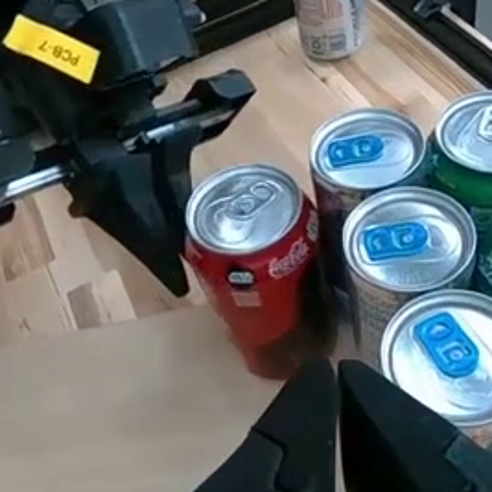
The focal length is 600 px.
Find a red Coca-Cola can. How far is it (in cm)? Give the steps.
Location: (253, 258)
Edges: (208, 299), (317, 240)
Apparent size = √((317 − 208)² + (299 − 240)²) = 124 px
Real size ≈ 5.7 cm
Distance from the camera = focal length × real size ÷ apparent size = 600 × 5.7 ÷ 124 = 27.6 cm
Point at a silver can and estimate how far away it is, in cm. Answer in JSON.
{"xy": [457, 347], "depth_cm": 20.6}
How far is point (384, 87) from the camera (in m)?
0.562
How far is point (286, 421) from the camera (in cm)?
7.6
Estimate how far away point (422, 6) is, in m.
0.589
